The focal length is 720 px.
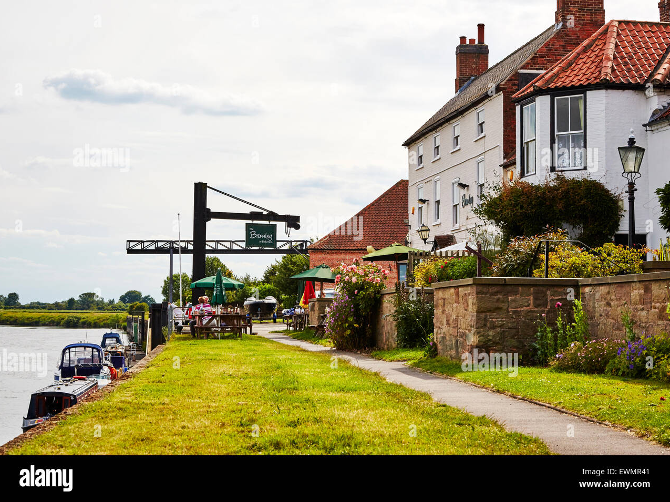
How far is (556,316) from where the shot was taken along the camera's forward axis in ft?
39.6

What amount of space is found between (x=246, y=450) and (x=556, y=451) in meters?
2.53

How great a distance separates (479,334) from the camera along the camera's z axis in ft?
38.6

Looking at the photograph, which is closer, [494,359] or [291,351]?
[494,359]

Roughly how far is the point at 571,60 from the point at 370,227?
2484 centimetres

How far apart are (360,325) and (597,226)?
7753 mm

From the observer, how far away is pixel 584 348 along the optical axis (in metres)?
10.8

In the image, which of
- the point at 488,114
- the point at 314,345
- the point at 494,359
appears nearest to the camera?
the point at 494,359

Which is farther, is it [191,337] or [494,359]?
[191,337]

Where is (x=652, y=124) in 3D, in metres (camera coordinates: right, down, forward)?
(9.28, -3.69, 21.08)

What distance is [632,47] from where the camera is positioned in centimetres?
2314

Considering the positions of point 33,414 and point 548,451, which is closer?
point 548,451

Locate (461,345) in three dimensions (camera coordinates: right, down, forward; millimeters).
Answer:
(2189, 1638, 12516)

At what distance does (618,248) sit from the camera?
15815 mm

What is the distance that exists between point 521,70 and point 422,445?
24.3 metres

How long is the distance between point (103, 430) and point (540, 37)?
93.3 feet

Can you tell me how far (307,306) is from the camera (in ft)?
111

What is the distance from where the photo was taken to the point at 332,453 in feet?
18.7

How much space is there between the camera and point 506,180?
1033 inches

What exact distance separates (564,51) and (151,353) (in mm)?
19637

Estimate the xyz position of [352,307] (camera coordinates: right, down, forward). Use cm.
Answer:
(45, 143, 1805)

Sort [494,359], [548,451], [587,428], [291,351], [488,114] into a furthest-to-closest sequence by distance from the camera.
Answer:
1. [488,114]
2. [291,351]
3. [494,359]
4. [587,428]
5. [548,451]

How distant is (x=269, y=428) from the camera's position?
6.68 m
